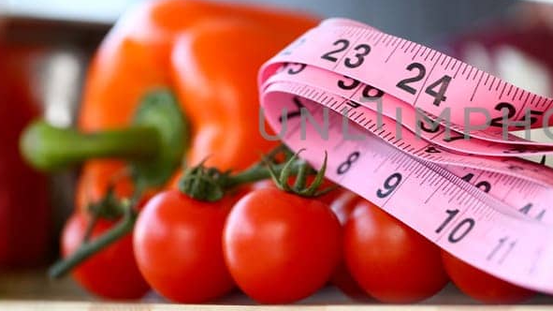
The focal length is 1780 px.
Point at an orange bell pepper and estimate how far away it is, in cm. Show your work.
Location: (170, 96)
Endpoints: (41, 167), (296, 11)
Span in pixels = sqrt((296 - 41)**2 + (167 - 11)**2) = 299 px
True span ~ 9.9 cm
Depth = focal length * true span / span in pixels = 1780 * 9.9 / 299 = 58.9 cm
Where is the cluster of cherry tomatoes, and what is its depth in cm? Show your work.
Location: (268, 246)
Endpoints: (65, 233), (528, 291)
Span in pixels = sqrt((528 - 65)**2 + (291 - 233)**2) = 467 px
True span ~ 12.4 cm
Depth = focal length * true span / span in pixels = 1780 * 12.4 / 467 = 47.3 cm
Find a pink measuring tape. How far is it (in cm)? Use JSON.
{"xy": [528, 204], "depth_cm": 43.7}
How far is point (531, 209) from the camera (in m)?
0.44
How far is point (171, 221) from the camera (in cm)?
48.2
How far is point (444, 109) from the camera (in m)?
0.46
